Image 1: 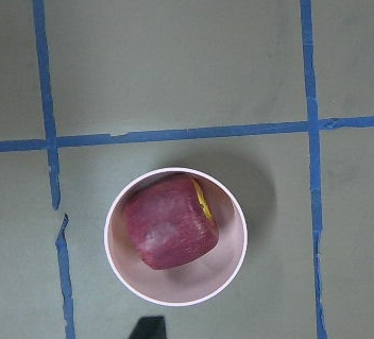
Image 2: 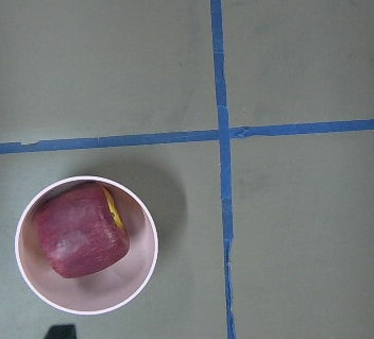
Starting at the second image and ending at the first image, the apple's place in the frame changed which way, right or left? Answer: Right
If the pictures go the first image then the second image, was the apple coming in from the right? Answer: Yes
